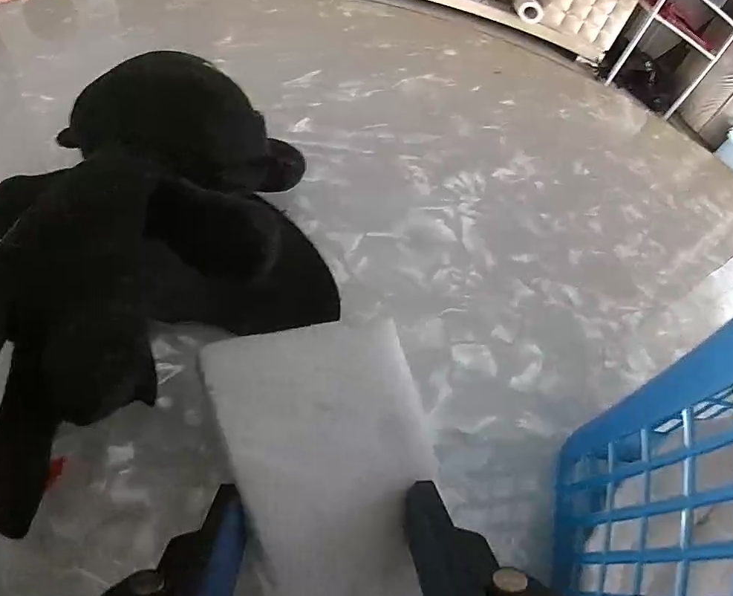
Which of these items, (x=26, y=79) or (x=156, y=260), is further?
(x=26, y=79)

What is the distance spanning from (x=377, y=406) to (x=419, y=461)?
0.020 meters

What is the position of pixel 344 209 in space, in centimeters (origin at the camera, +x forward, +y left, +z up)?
(17.6, 0.8, 3.5)

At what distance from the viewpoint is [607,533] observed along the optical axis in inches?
4.22

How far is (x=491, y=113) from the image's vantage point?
238mm

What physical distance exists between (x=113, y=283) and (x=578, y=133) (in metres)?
0.273

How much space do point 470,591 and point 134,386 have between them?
0.093 m

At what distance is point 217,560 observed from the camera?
3.12 inches

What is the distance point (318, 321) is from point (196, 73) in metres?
0.086

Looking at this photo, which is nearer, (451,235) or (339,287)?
(339,287)

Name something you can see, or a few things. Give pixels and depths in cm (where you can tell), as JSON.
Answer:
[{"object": "white foam block", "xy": [315, 408], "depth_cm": 12.1}, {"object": "black plush toy", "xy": [116, 259], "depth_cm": 9.9}, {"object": "blue lattice basket", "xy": [731, 467]}]

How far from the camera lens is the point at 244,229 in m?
0.115

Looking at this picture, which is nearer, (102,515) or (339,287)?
(102,515)

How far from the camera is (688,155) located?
30.9cm

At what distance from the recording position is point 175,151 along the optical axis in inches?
4.63

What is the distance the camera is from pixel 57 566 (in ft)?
0.301

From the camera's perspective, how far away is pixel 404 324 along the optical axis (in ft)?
0.514

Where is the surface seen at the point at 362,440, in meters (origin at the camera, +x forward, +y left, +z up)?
(0.119, 0.001, -0.039)
